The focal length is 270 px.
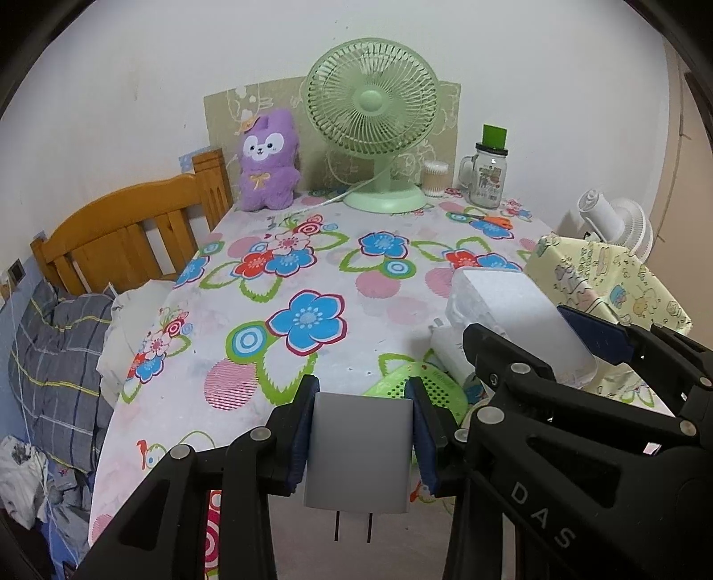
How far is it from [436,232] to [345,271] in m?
0.182

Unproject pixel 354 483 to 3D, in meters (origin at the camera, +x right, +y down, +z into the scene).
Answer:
(-0.002, 0.061, 0.084)

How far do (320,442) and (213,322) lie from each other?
0.814 feet

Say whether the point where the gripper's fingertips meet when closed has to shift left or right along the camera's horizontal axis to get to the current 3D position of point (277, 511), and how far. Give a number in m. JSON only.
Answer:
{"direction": "left", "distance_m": 0.056}

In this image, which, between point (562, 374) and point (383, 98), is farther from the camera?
point (383, 98)

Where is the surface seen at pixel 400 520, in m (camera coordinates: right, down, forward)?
(0.027, 0.139, 0.142)

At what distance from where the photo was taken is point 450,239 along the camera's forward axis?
409mm

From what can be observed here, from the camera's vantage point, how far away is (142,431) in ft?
0.580

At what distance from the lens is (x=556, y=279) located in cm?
20.1

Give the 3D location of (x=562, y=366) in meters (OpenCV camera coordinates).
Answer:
(0.091, 0.025, 0.097)

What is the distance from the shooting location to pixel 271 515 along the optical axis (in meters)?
0.143

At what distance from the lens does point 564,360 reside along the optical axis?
0.325ft

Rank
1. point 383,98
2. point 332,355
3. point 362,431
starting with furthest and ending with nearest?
point 383,98 → point 332,355 → point 362,431

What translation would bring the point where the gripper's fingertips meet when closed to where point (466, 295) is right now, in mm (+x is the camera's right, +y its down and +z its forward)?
(54, -43, 1)

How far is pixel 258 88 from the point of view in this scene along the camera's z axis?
16.51 inches

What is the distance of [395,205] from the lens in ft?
1.582

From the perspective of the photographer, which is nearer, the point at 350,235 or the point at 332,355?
the point at 332,355

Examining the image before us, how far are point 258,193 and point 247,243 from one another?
149 mm

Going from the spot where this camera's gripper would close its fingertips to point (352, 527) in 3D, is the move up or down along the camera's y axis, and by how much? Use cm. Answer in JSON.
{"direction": "down", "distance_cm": 10.7}

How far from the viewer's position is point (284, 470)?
6.4 cm

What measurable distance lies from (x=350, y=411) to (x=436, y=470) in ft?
0.134

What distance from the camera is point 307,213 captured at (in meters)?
0.494

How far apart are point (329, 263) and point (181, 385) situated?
237mm

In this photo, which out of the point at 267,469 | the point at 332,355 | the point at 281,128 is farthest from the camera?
the point at 281,128

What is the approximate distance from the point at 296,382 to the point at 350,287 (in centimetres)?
13.6

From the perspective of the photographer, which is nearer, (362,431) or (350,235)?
(362,431)

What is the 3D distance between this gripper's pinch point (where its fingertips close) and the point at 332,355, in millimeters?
121
